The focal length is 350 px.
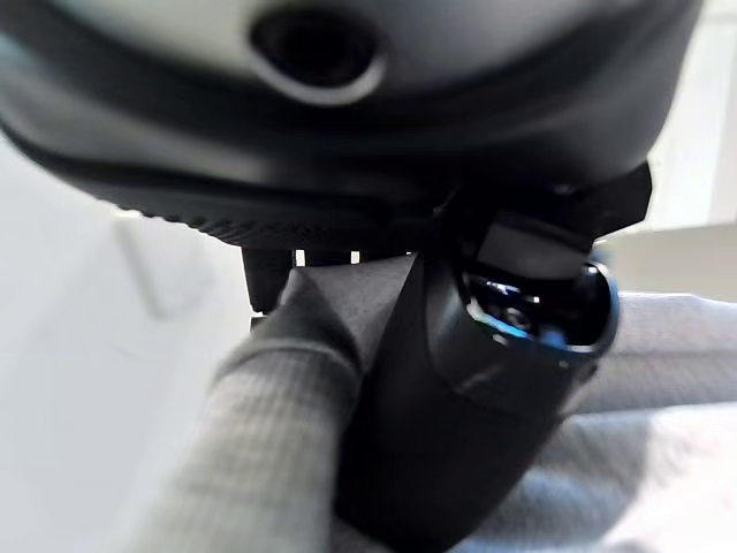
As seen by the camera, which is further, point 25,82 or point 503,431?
point 503,431

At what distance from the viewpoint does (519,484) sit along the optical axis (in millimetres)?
92

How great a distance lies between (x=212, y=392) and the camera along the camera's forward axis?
79mm

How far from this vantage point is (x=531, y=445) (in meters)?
0.073

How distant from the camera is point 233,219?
0.069 metres

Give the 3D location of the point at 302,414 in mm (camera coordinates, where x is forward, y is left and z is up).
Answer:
(73, 17, -26)

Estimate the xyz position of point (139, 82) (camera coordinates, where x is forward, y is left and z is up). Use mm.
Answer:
(46, 32, 27)

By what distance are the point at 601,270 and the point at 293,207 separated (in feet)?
0.204

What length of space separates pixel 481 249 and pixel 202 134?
5.0cm

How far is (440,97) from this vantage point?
5.0cm

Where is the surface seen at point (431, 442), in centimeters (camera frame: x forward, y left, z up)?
(7.4, -1.0, -3.3)

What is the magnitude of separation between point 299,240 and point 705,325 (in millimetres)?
133

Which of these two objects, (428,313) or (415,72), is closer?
(415,72)

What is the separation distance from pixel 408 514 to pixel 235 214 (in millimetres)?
78

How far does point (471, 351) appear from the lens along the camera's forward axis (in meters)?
0.064

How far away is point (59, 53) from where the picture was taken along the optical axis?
4.2cm

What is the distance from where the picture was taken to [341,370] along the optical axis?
0.083 m

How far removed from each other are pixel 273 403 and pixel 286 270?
5.1 centimetres

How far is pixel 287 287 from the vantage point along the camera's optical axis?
98 millimetres

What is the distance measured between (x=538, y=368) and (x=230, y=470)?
58 mm
